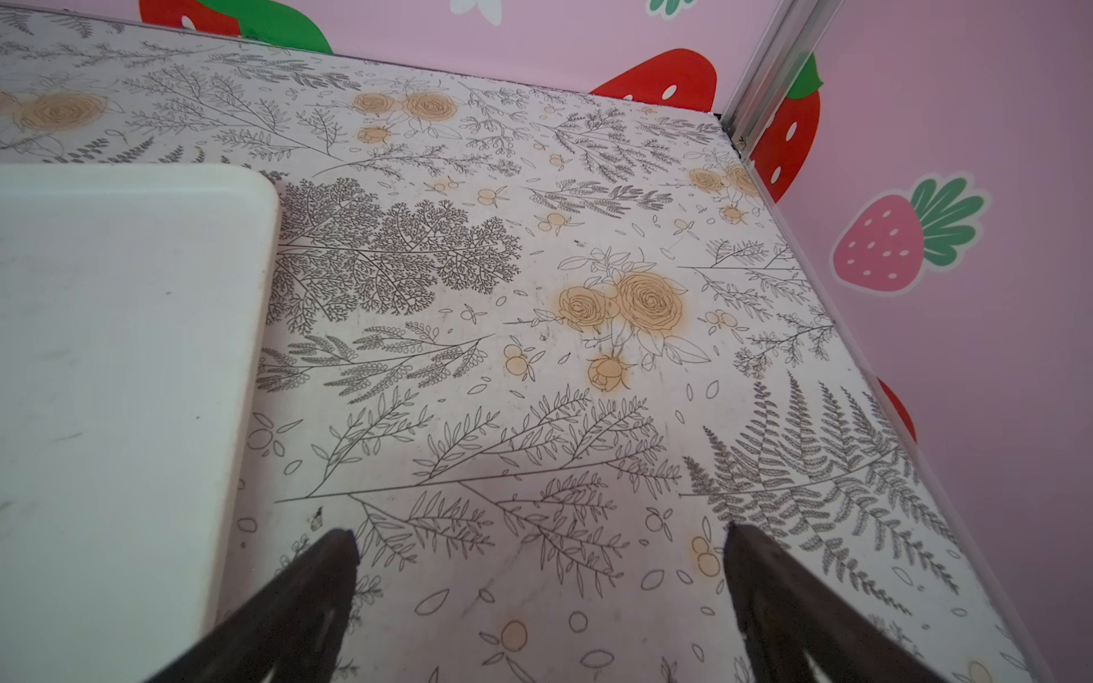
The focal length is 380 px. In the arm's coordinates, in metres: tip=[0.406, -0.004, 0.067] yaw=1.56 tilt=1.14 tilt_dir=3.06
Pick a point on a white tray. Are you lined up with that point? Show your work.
White tray: pixel (138, 250)
Going straight down, the gripper lands at: (516, 585)
Gap right in the image: about -0.190 m
Gap up in the image: about 0.122 m
Image right, in the arm's axes = (cos(yaw), sin(yaw)) = (cos(1.56), sin(1.56)) = (0.011, 1.000)
Image up, in the arm's axes = (-sin(yaw), cos(yaw)) = (-1.000, 0.011)
Move = gap right * image right + gap up * image up = -0.190 * (0.011, 1.000) + 0.122 * (-1.000, 0.011) = (-0.124, -0.189) m
Goal = tip + move = (0.406, -0.004) + (-0.124, -0.189) = (0.282, -0.193) m
Distance to move = sqrt((-0.124)^2 + (-0.189)^2) = 0.226 m
Lined up (within 0.02 m)? 0.226 >= 0.02, so no
